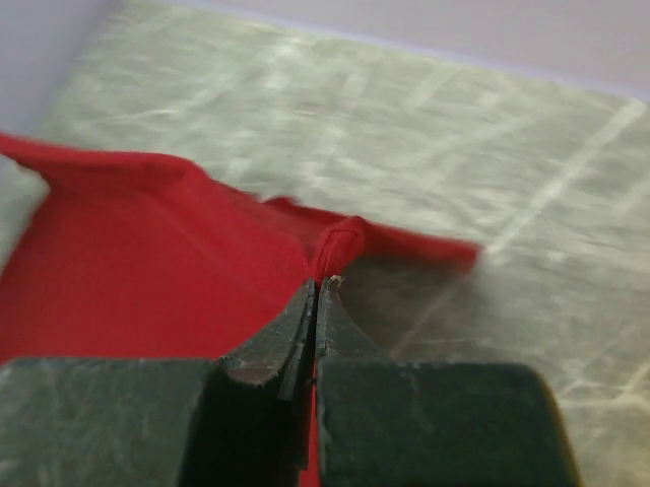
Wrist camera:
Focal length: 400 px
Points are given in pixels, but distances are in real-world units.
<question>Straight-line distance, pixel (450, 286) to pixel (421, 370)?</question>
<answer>11.2 inches</answer>
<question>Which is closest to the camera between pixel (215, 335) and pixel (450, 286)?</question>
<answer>Pixel (450, 286)</answer>
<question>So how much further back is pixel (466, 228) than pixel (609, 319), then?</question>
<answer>2.3 inches</answer>
